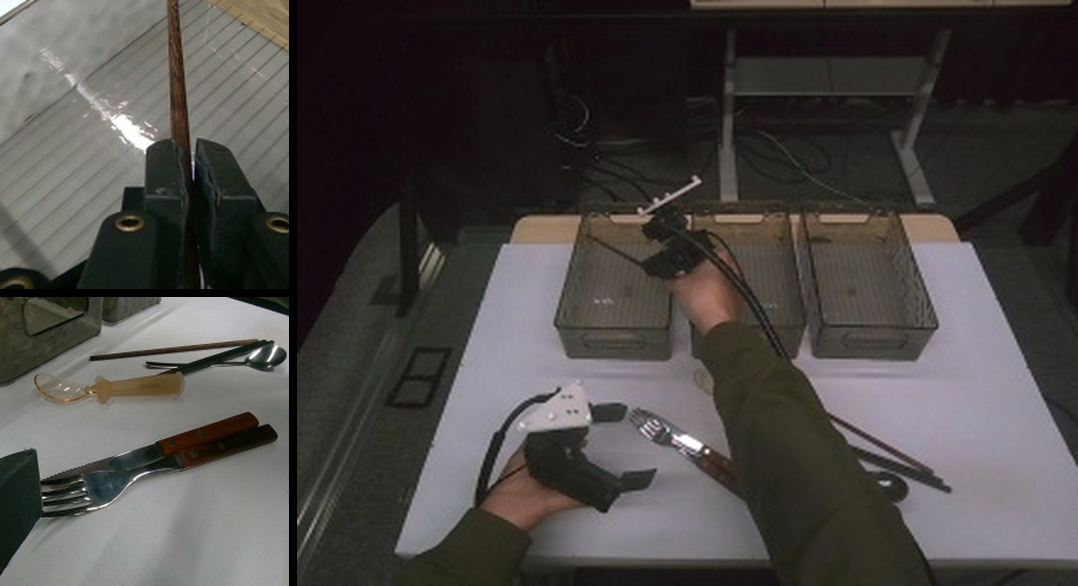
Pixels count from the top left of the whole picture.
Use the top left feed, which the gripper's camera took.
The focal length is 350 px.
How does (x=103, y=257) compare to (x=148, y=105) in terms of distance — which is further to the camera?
(x=148, y=105)

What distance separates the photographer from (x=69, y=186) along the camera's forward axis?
0.673ft

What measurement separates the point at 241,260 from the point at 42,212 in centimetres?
14.9

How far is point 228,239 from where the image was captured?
0.244 feet

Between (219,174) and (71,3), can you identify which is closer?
(219,174)

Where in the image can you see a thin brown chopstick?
(177, 52)

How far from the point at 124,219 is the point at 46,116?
0.170 metres

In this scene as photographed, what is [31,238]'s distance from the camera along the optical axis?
0.194 m

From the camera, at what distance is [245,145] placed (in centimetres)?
21.0

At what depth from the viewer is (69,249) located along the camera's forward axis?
19.0 cm

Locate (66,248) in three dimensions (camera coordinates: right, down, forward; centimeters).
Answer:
(-4.2, 5.6, 19.1)

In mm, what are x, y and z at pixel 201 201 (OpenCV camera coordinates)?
(14, 14, 85)

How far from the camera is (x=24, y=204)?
0.665 feet

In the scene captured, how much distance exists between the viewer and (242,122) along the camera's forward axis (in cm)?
21.7

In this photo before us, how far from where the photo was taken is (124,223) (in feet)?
0.230

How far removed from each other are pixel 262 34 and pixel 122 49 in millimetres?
99

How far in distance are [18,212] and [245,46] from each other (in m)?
0.183

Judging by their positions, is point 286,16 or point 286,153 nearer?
point 286,153
